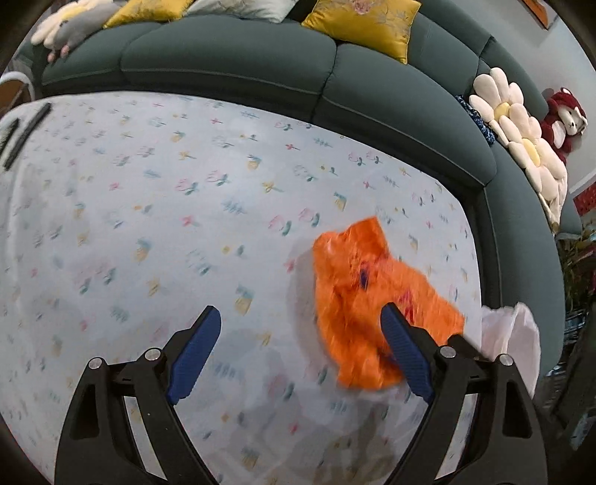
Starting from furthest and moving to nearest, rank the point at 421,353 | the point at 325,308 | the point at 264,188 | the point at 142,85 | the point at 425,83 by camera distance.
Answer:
the point at 425,83 > the point at 142,85 > the point at 264,188 > the point at 325,308 > the point at 421,353

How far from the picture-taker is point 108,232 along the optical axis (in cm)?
15.3

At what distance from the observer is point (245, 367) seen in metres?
0.149

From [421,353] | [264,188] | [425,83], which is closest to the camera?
[421,353]

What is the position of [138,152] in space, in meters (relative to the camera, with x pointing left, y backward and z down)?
(0.175, -0.190, -0.098)

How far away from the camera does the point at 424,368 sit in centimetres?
6.7

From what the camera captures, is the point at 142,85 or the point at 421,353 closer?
the point at 421,353

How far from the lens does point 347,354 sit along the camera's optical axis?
15.5 cm

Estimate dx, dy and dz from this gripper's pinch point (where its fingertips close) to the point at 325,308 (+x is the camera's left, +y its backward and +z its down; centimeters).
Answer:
(-2.0, -3.3, 1.4)

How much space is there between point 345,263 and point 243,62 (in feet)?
1.978

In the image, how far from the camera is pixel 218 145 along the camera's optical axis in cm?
21.8

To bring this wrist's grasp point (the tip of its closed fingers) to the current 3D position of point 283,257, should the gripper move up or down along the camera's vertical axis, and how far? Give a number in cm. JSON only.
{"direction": "up", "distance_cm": 2.2}

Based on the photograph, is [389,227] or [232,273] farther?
[389,227]

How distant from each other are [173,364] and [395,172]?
0.303 meters

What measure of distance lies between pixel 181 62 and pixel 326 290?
70.6cm

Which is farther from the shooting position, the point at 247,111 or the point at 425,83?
the point at 425,83

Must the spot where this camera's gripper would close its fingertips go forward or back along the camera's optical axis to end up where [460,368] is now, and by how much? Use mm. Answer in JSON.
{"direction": "back", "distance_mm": 71}

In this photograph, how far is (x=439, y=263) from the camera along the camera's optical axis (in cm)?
23.6

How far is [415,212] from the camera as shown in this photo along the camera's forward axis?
0.841 ft

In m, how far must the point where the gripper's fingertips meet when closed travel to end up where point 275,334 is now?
0.053

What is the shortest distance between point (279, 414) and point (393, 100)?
705 mm

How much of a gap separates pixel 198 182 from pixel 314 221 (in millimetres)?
117

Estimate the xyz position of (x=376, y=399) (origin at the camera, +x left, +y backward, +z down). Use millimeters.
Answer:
(-69, -161, 140)

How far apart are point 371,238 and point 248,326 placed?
125mm

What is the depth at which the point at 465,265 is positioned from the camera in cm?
25.0

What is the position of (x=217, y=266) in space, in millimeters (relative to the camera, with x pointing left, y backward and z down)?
(65, -173, 19)

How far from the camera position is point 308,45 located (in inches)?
19.81
